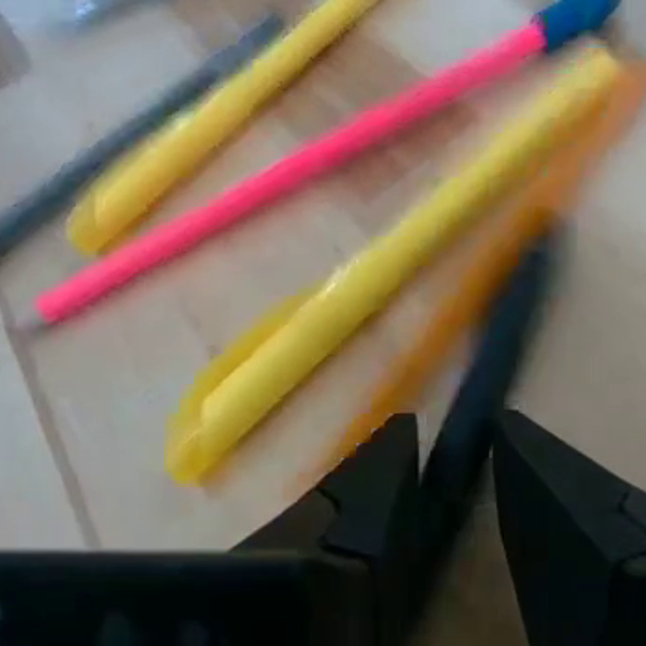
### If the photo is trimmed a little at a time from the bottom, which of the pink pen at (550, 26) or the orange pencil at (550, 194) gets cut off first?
the orange pencil

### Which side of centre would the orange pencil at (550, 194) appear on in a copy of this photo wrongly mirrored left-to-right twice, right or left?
right

